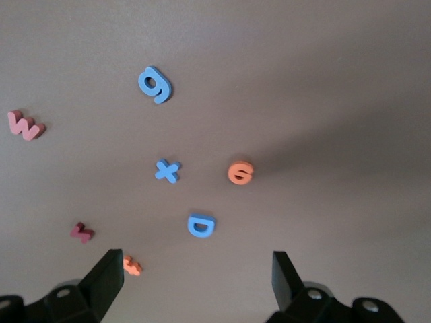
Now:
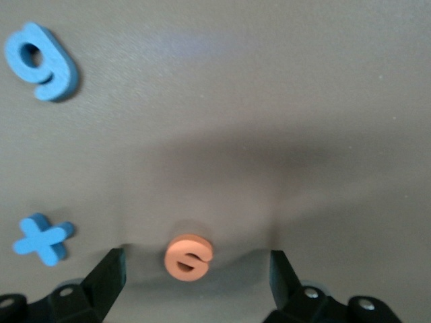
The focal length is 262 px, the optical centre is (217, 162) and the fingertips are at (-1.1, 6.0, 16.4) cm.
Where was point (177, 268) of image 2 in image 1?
[234, 178]
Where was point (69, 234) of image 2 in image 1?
[179, 167]
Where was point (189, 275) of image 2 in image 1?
[241, 181]
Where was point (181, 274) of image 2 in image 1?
[237, 181]
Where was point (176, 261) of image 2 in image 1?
[233, 174]
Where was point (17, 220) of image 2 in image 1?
[155, 162]
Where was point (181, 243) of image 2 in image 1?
[236, 165]
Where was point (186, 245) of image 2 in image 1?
[238, 166]
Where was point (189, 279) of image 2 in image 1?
[241, 183]
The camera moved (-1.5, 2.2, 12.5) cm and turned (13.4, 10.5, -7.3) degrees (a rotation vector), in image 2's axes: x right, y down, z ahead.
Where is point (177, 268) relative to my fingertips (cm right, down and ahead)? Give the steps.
Same point in image 1: (234, 178)
Lens distortion: small
With the camera's turn undone = (234, 178) rotated by (-13.4, -10.5, 7.3) degrees = (179, 241)
Parallax in y = 241 − 268 = -27 px
Pixels from centre = 241 − 162 = 79 px
Depth = (focal length × move down − pixels from centre × move ahead) ÷ parallax = (262 × 2.2 − 79 × 12.5) ÷ (-27) = (576.4 − 987.5) ÷ (-27) = -411.1 ÷ (-27) = 15.2 cm
Right of the camera = (x − centre x) × depth ÷ focal length = (177 − 217) × 15.2 ÷ 262 = -2.3 cm
Down from the camera = (y − centre y) × depth ÷ focal length = (268 − 162) × 15.2 ÷ 262 = 6.1 cm
Offset = (right, down, depth) − fingertips = (-2.3, 6.1, 15.2) − (-1.1, 6.0, 16.4) = (-1.2, 0.1, -1.2) cm
If I closed now, would that point be between the fingertips? yes
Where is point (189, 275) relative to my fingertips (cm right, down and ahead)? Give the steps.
Same point in image 1: (241, 181)
Lens distortion: small
With the camera's turn undone = (241, 181) rotated by (-13.4, -10.5, 7.3) degrees = (186, 245)
Parallax in y = 245 − 275 = -30 px
Pixels from centre = 245 − 162 = 83 px
Depth = (focal length × move down − pixels from centre × move ahead) ÷ parallax = (262 × 2.2 − 83 × 12.5) ÷ (-30) = (576.4 − 1037.5) ÷ (-30) = -461.1 ÷ (-30) = 15.4 cm
Right of the camera = (x − centre x) × depth ÷ focal length = (189 − 217) × 15.4 ÷ 262 = -1.6 cm
Down from the camera = (y − centre y) × depth ÷ focal length = (275 − 162) × 15.4 ÷ 262 = 6.6 cm
Offset = (right, down, depth) − fingertips = (-1.6, 6.6, 15.4) − (-1.1, 6.0, 16.4) = (-0.5, 0.6, -1.0) cm
If I closed now, would that point be between the fingertips? yes
